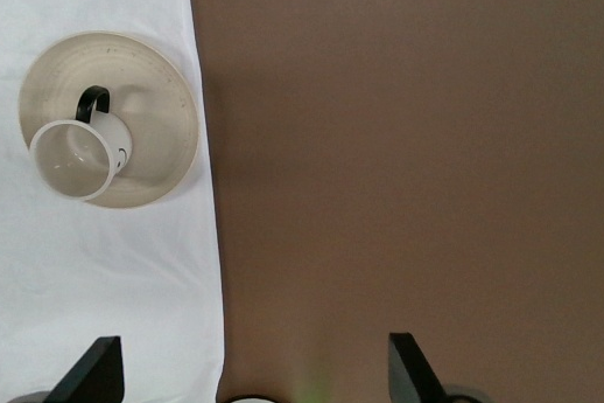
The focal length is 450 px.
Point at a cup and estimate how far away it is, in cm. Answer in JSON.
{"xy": [79, 153], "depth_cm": 59.2}
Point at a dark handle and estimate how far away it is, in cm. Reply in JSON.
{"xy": [95, 95], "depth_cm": 52.2}
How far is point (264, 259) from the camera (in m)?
0.656
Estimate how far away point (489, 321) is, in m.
0.691
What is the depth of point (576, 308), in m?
0.684
